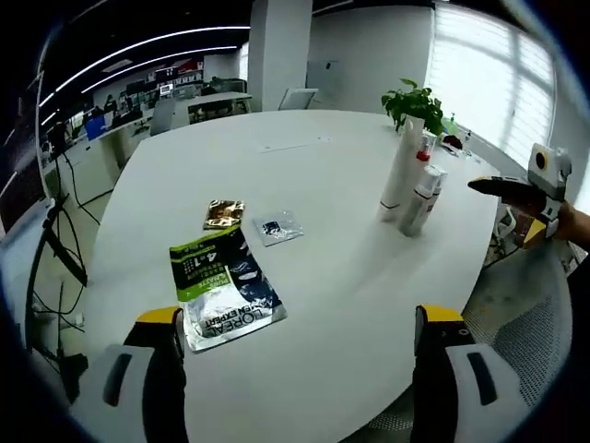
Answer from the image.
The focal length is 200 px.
Input: What distance is the spot at pixel (397, 177) from the camera at?
Output: 0.271 metres
Input: please estimate depth for the spot at pixel (349, 70)
Output: 2.368 metres
Input: How far off is the spot at pixel (371, 78) from the spot at pixel (397, 177)?
Output: 2.935 metres
Input: I'm trying to tell which is farther from the camera, the spot at pixel (374, 214) or the spot at pixel (291, 135).
Output: the spot at pixel (291, 135)
